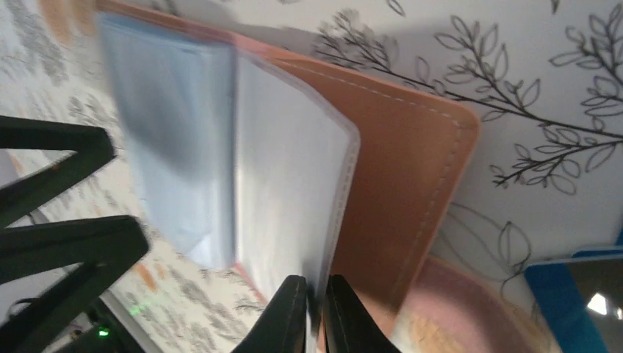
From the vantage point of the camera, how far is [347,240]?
9.7 centimetres

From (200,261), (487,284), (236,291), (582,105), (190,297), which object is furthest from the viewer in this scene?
(190,297)

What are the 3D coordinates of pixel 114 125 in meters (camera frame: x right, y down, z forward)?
(-0.118, -0.032, 0.185)

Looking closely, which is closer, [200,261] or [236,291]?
[200,261]

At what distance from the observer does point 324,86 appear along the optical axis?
84mm

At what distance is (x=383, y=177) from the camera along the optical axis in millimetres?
82

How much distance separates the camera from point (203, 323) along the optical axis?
21.9cm

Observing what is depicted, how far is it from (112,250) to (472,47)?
4.41 inches

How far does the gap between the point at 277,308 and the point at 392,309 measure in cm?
4.5

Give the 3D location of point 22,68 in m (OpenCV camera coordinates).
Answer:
(-0.240, -0.092, 0.259)

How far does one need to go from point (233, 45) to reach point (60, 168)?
3.96 inches

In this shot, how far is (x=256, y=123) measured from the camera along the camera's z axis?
0.337 feet

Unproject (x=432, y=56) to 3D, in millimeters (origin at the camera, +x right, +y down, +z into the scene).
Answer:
(26, -26, 67)

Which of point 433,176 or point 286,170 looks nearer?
point 433,176

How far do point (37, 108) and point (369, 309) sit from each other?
13.12 inches

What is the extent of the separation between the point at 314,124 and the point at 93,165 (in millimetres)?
117

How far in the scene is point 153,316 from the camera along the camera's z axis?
300mm

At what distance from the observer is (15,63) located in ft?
0.872

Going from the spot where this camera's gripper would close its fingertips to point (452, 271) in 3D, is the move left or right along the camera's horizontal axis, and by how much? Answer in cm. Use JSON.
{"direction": "right", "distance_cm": 3.5}

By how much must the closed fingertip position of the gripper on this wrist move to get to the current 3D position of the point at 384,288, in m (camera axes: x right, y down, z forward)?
(0.020, 0.000, 0.001)

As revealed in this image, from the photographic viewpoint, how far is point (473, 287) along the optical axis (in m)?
0.081

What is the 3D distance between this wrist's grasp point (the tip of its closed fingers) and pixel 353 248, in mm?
17

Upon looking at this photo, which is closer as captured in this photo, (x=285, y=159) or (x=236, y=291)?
(x=285, y=159)

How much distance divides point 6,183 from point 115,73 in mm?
556

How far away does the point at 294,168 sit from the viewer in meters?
0.095

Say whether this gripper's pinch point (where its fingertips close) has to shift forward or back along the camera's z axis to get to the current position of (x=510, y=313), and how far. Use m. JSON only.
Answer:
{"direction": "back", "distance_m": 0.018}

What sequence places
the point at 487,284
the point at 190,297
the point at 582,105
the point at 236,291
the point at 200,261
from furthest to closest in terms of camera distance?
the point at 190,297 > the point at 236,291 > the point at 200,261 > the point at 487,284 > the point at 582,105
